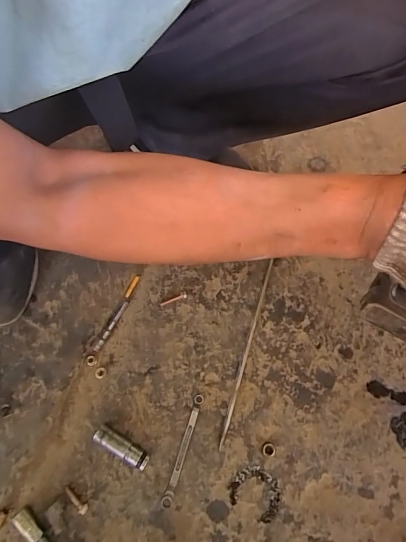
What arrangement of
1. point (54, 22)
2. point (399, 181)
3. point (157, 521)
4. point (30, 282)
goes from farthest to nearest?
point (30, 282), point (157, 521), point (399, 181), point (54, 22)

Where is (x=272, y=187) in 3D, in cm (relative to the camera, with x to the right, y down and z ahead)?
(4.9, -5.9, 25.9)

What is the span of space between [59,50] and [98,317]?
388mm

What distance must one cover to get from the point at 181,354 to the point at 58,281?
0.212 m

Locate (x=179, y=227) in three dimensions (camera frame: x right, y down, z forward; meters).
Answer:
(-0.016, -0.030, 0.255)

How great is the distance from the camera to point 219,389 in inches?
20.43

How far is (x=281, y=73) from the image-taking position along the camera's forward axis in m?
0.323

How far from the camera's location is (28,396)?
496 mm

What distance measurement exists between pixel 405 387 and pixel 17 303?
550 mm

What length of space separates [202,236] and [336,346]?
358 mm

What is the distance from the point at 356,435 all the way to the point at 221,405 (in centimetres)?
18.5

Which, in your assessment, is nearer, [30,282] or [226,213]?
[226,213]

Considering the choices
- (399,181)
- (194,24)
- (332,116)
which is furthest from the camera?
(332,116)

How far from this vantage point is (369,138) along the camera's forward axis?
652 mm

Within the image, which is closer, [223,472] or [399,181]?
[399,181]

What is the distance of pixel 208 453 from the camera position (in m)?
0.494

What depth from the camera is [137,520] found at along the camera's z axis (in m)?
0.471

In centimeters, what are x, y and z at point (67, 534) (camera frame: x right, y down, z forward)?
(-17.0, 33.0, 46.2)

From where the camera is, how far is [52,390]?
0.499 m

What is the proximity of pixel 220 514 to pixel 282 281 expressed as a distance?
32.8cm

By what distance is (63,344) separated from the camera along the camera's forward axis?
1.709 ft

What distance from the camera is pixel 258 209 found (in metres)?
0.256

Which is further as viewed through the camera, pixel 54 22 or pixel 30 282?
pixel 30 282
